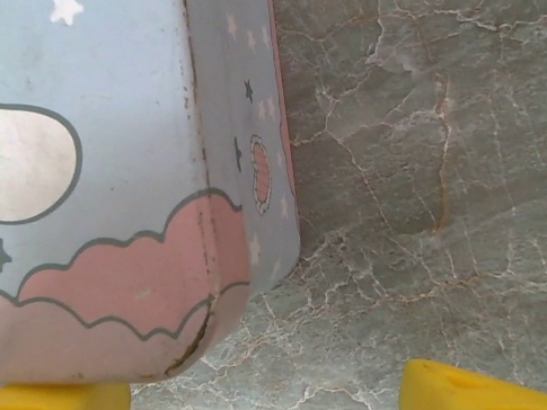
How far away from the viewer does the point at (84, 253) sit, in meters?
Somewhere near 0.067 meters.
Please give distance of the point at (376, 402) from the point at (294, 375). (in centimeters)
approx 2.5 centimeters
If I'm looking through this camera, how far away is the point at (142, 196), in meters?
Close to 0.064 meters.
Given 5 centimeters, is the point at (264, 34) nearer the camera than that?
No.
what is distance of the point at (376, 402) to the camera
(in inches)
The depth is 5.1 inches.
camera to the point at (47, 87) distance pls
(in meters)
That's 0.068 meters.
